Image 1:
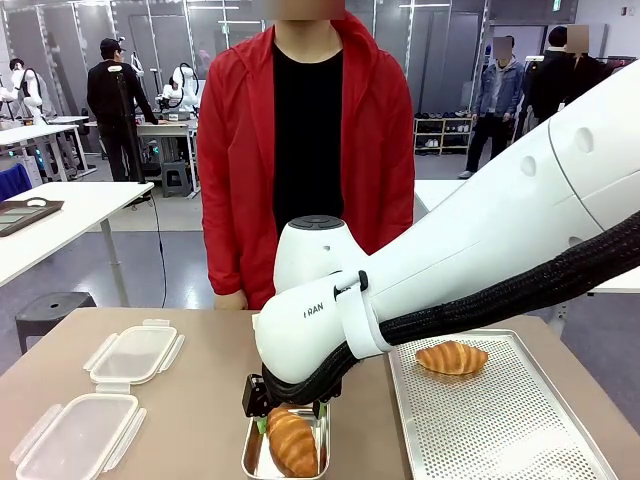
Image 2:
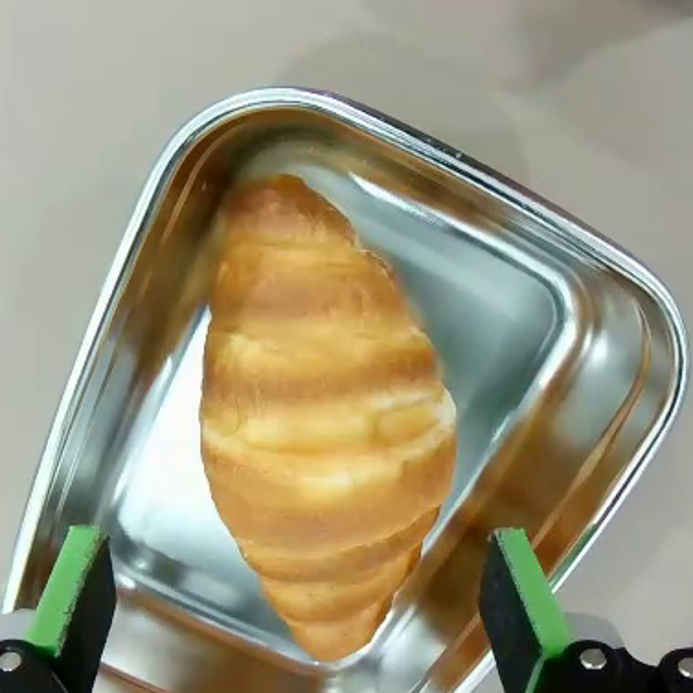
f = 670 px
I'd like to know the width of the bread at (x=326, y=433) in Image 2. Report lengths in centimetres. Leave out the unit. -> 6.5
